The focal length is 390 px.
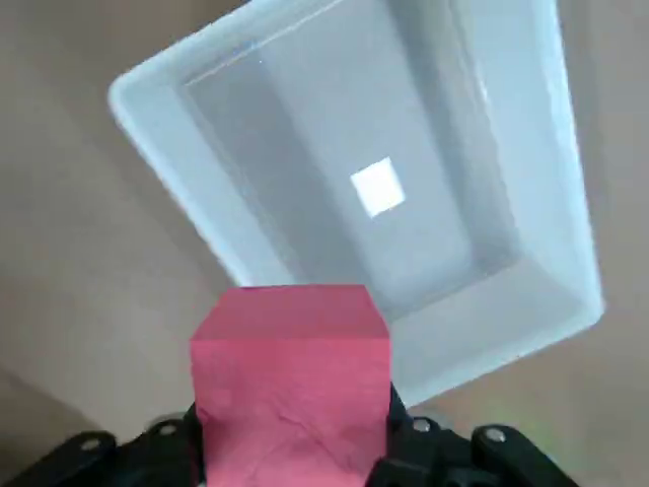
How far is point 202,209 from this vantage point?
244 millimetres

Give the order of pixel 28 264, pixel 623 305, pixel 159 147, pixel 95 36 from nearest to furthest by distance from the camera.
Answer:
pixel 159 147, pixel 95 36, pixel 28 264, pixel 623 305

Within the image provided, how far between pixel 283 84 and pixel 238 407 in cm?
26.1

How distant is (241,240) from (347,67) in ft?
0.520

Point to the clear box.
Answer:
(426, 203)

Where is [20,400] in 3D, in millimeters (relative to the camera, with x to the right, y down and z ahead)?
(-325, 165, 416)

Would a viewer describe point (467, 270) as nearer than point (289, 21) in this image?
No

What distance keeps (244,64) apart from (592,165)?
1.080 ft

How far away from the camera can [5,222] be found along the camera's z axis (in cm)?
33.0

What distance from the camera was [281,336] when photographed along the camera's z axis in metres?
0.111

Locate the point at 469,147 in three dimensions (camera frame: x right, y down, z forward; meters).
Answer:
(0.128, -0.087, 0.349)

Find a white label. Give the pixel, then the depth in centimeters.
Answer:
(377,186), 35.5 centimeters

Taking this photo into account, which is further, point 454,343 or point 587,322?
point 454,343

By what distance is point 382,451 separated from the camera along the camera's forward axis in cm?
11.5

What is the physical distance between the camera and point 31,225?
33.4 cm

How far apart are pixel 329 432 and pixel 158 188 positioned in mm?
282

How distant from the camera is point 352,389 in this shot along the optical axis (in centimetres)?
11.2

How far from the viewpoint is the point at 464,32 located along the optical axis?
302 millimetres

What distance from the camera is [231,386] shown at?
0.110m
